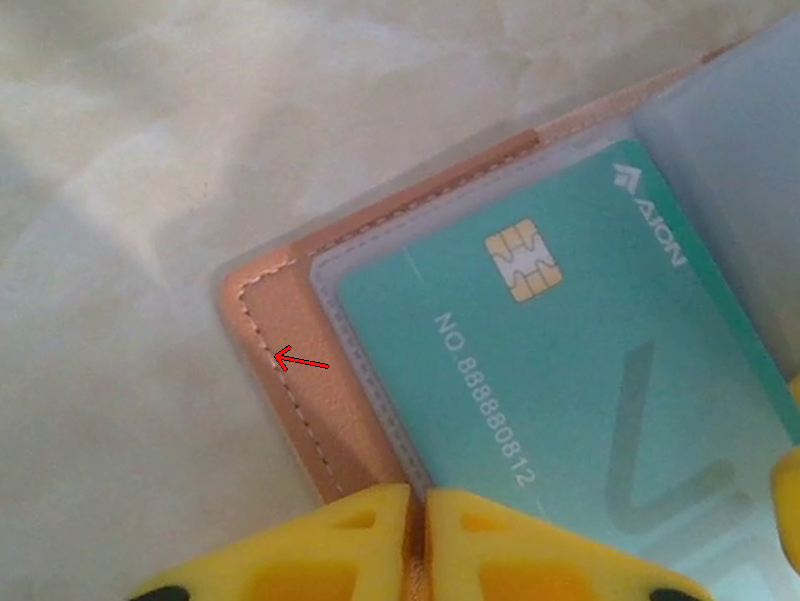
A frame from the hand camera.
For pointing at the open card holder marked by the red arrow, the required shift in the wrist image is up.
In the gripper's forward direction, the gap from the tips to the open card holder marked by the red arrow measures 1 cm.
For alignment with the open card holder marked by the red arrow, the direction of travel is left.
